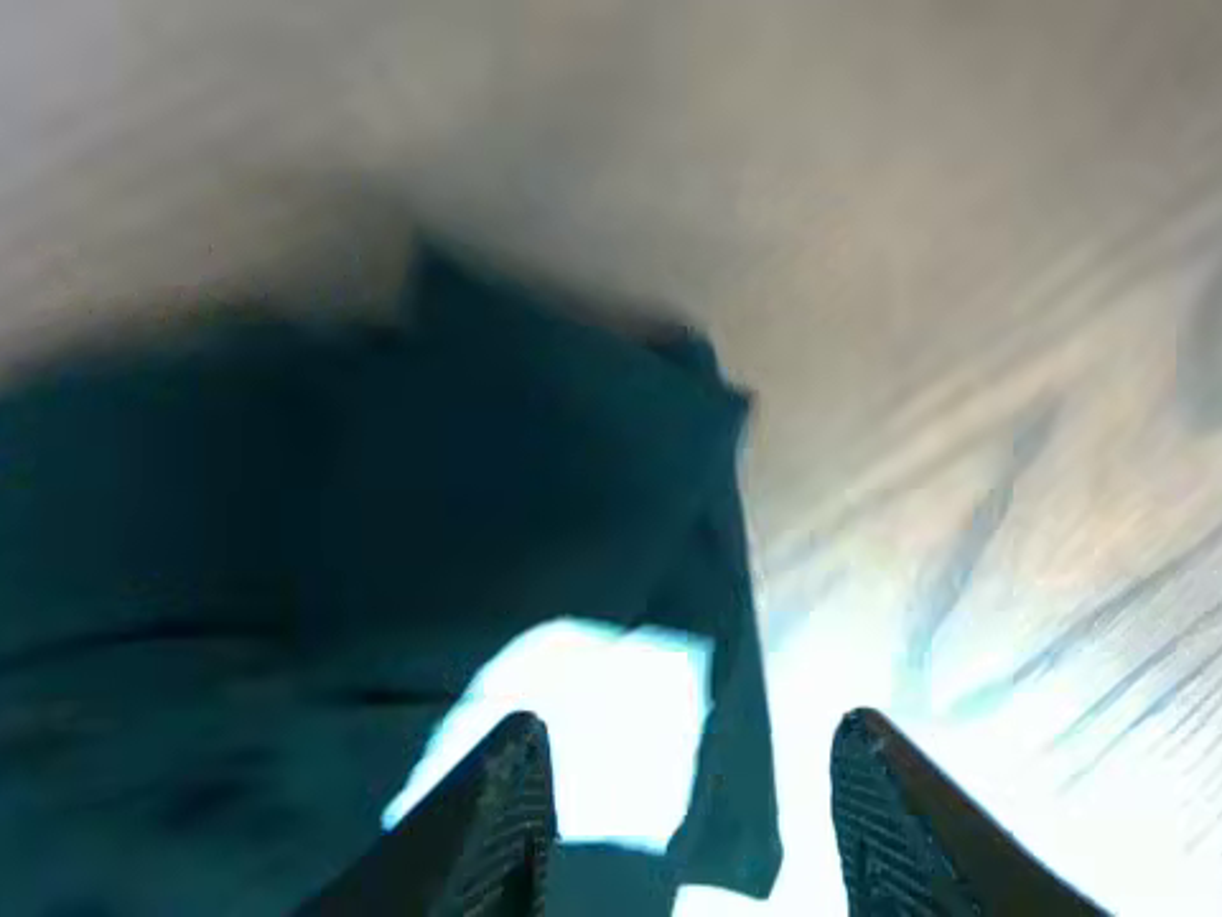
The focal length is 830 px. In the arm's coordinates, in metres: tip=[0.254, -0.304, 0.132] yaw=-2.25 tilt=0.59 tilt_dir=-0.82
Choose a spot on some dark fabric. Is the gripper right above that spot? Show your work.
Dark fabric: at (225, 543)
Going straight down, the gripper lands at: (645, 640)
Gap right in the image ≈ -0.117 m
Gap up in the image ≈ 0.026 m
Image right, in the arm's axes = (cos(yaw), sin(yaw)) = (cos(-2.25), sin(-2.25)) = (-0.628, -0.778)
Image up, in the arm's axes = (-sin(yaw), cos(yaw)) = (0.778, -0.628)
Move = gap right × image right + gap up × image up = -0.117 × (-0.628, -0.778) + 0.026 × (0.778, -0.628) = (0.094, 0.075) m
New position = tip + move = (0.254, -0.304) + (0.094, 0.075) = (0.348, -0.229) m
Length of the move = √(0.094² + 0.075²) = 0.120 m
Lined up (within 0.02 m)? 0.120 ≥ 0.02, so no
